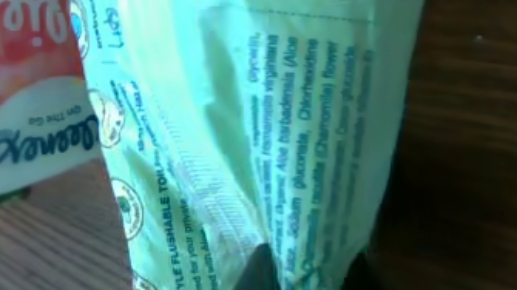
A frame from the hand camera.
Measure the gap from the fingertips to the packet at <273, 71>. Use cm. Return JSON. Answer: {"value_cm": 4.5}
